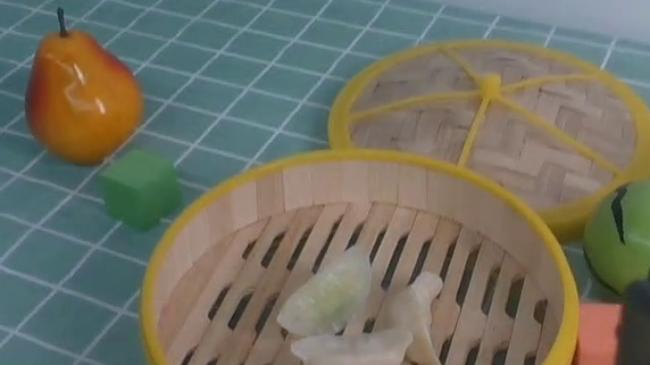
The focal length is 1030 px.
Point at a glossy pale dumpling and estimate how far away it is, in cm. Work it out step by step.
Location: (323, 306)
Edges: (294, 333), (370, 263)
Span in pixels = √((370 - 294)² + (333 - 263)²) = 103 px
Real span ≈ 5.6 cm
Depth = focal length × real span / span in pixels = 1030 × 5.6 / 103 = 56.0 cm
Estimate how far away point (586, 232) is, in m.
0.57
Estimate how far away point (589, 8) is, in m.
0.83
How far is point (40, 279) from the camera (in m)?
0.64
